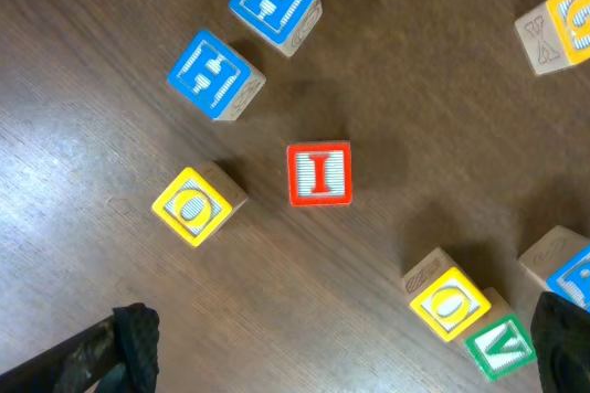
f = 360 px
1. If the small cube near 319,177 is towed to the left on screen, is it being pulled toward the block near 214,77?
A) yes
B) no
A)
2. Looking at this photo, which side of the block near 214,77 holds the small cube near 319,177, right or left?
A) right
B) left
A)
3. With pixel rows counted downward from the top edge, which has the smaller row number, the block near 214,77 or the small cube near 319,177?
A) the small cube
B) the block
B)
